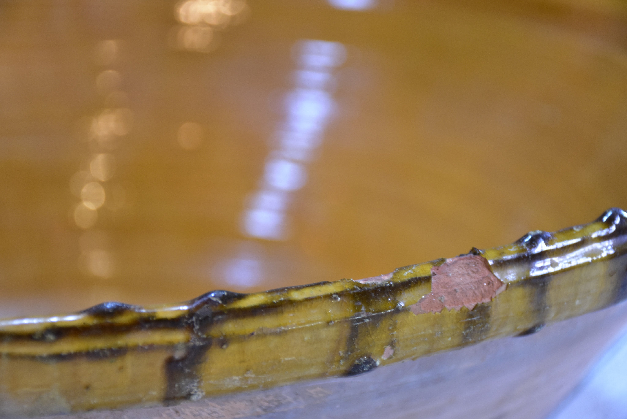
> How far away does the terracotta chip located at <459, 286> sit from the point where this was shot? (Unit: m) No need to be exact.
Estimated at 0.18 meters.
